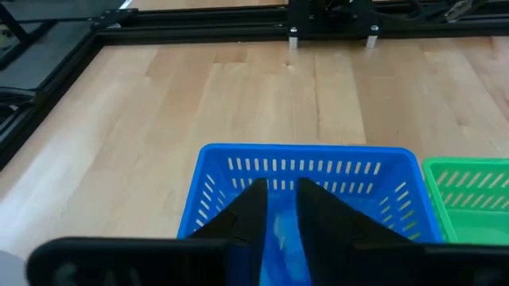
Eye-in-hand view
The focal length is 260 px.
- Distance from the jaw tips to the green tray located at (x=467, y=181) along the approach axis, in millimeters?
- roughly 66 millimeters
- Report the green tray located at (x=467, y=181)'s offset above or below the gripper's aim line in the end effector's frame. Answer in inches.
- down by 1.2 inches
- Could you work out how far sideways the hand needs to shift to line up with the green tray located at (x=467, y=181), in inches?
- right by 5.5 inches
